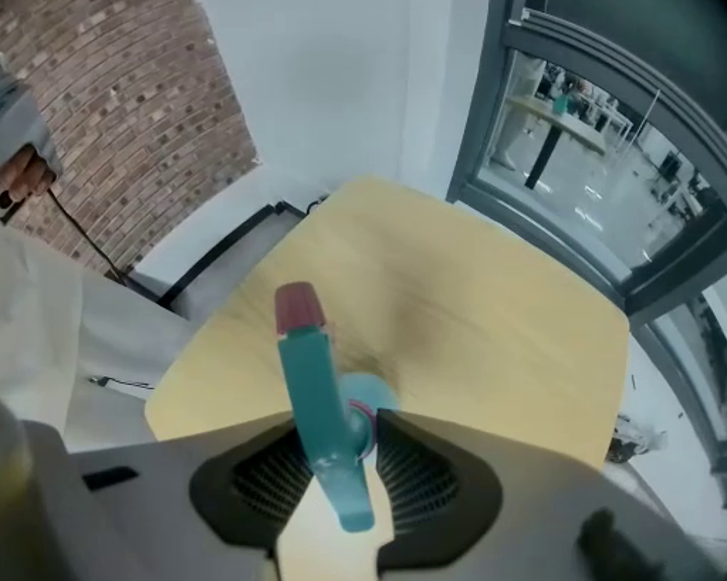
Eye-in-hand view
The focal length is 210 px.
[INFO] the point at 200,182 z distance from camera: 1.002 m
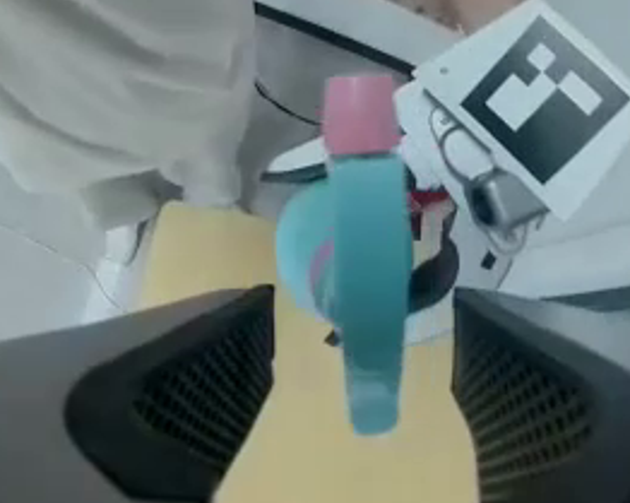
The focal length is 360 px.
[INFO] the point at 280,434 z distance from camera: 0.585 m
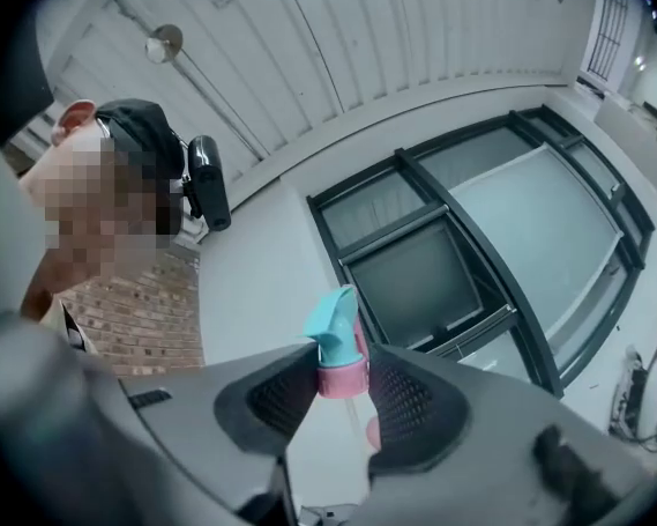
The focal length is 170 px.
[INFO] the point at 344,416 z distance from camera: 0.654 m
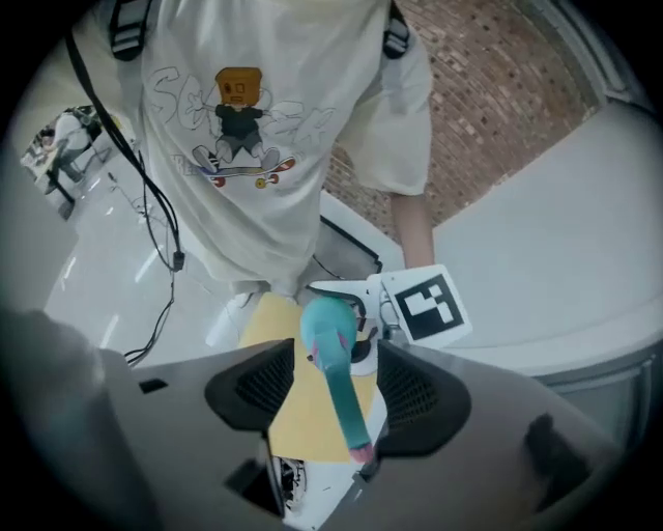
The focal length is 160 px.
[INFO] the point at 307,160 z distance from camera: 0.206 m
